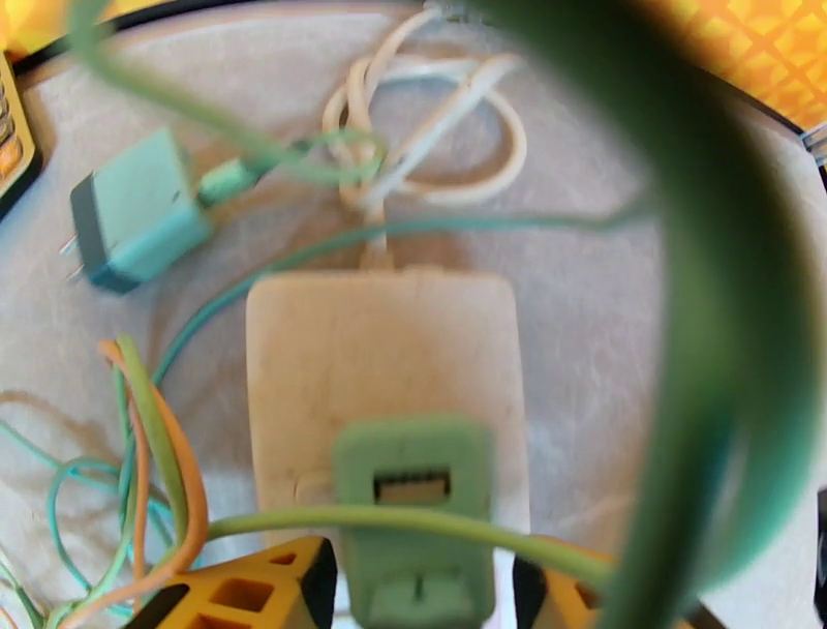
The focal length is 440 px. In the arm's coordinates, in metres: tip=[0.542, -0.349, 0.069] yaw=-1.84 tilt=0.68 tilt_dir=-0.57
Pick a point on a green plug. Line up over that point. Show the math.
Green plug: at (414, 486)
Going straight down, the gripper lands at: (428, 546)
Error right in the image ≈ -0.006 m
Error up in the image ≈ 0.017 m
Image right, in the arm's axes = (cos(yaw), sin(yaw)) = (cos(-1.84), sin(-1.84)) = (-0.266, -0.964)
Image up, in the arm's axes = (-sin(yaw), cos(yaw)) = (0.964, -0.266)
Move = error right · image right + error up · image up = -0.006 · (-0.266, -0.964) + 0.017 · (0.964, -0.266) = (0.018, 0.001) m
New position = tip + move = (0.542, -0.349) + (0.018, 0.001) = (0.560, -0.348) m
Distance to move = √(0.018² + 0.001²) = 0.018 m
Lined up before moving (within 0.02 m)? 0.018 < 0.02, so yes
